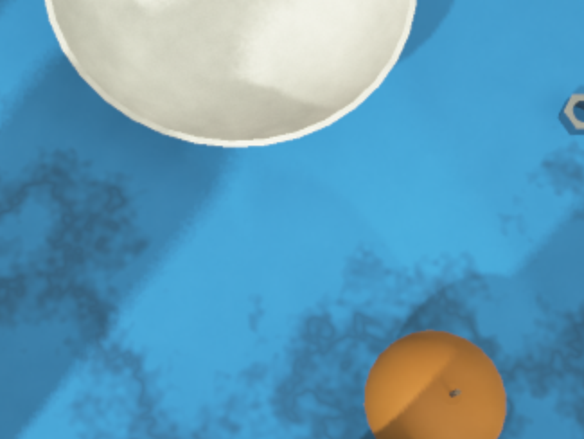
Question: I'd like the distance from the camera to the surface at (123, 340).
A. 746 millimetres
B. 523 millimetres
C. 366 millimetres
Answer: B. 523 millimetres

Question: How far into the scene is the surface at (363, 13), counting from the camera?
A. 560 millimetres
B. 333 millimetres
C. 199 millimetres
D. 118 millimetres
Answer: A. 560 millimetres

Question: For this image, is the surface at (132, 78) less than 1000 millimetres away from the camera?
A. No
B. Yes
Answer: B. Yes

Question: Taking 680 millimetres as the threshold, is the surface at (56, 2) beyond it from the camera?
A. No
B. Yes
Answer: A. No

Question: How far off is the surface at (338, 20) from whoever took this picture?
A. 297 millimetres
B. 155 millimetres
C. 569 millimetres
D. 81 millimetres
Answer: C. 569 millimetres

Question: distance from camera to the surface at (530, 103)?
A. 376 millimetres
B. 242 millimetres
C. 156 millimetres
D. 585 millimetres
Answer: D. 585 millimetres

